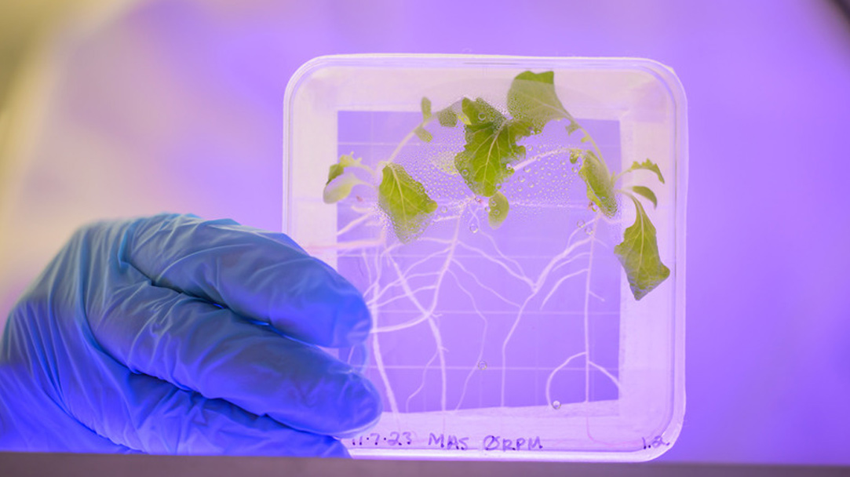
In this image, the depth of the clear plastic container is roughly 166 mm.
In this image, the depth of pixel (186,274) is roughly 164 mm.
In this image, the depth of the green leaf at (641,255) is roughly 166 mm.
